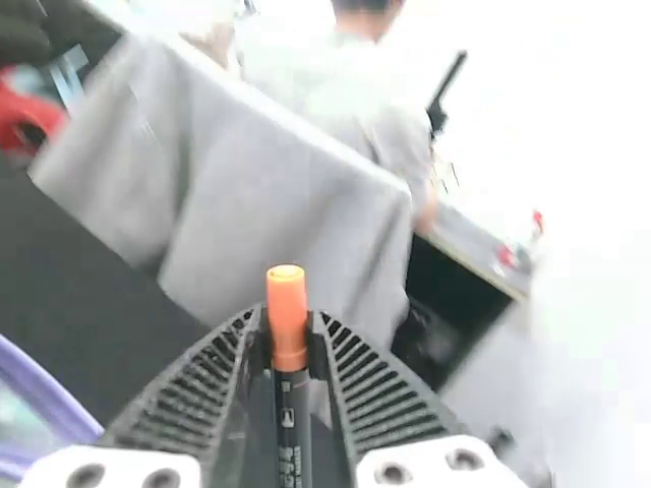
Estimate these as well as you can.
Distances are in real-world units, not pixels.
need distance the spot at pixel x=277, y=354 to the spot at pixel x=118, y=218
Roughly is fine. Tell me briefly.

The distance is about 537 millimeters.

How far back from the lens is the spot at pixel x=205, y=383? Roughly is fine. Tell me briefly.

The spot at pixel x=205, y=383 sits about 98 millimeters away.

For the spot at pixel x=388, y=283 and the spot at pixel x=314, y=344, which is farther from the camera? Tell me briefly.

The spot at pixel x=388, y=283 is farther.

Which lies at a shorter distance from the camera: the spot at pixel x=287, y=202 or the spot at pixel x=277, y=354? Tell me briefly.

The spot at pixel x=277, y=354 is closer to the camera.

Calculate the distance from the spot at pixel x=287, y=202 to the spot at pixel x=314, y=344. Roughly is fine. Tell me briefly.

Around 438 millimeters, point to point.

